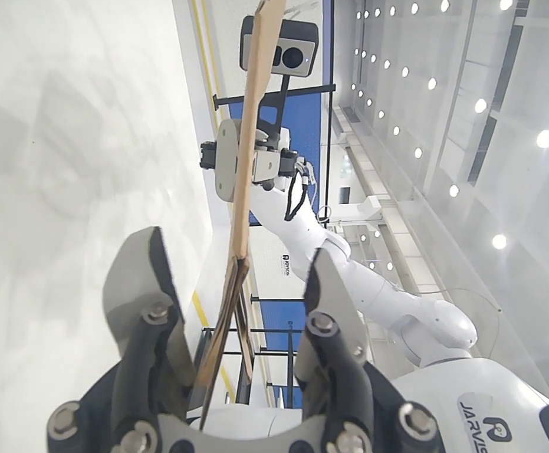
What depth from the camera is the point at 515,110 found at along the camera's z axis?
4088 mm

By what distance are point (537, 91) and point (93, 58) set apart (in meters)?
5.15

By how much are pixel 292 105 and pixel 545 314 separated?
4.03 metres

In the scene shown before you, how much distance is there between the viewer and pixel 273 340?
3.68 m

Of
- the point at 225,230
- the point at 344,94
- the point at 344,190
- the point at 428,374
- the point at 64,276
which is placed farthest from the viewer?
the point at 344,94

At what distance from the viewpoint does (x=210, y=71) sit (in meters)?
2.70

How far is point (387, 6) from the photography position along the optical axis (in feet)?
20.80

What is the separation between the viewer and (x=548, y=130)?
3669 mm

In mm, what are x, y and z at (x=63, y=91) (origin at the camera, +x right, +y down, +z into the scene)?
(-193, -125, 246)

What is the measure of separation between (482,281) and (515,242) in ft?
2.49

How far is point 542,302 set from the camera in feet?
11.93

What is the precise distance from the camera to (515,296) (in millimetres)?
4013

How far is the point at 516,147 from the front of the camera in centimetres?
409.8

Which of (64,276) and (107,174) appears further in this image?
(107,174)

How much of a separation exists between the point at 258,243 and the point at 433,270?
11.860ft

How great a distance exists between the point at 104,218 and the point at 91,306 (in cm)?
9.7

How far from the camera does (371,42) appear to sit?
6.87m

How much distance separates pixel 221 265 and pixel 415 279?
399.0cm

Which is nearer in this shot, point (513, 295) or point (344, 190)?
point (513, 295)

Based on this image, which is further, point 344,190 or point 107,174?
point 344,190

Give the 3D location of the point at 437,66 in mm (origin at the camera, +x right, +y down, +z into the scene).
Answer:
(2827, -2770, 5278)

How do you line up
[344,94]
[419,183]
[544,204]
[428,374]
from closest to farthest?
[428,374]
[544,204]
[419,183]
[344,94]

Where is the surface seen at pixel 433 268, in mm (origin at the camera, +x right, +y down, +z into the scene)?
(2961, 777, 5441)
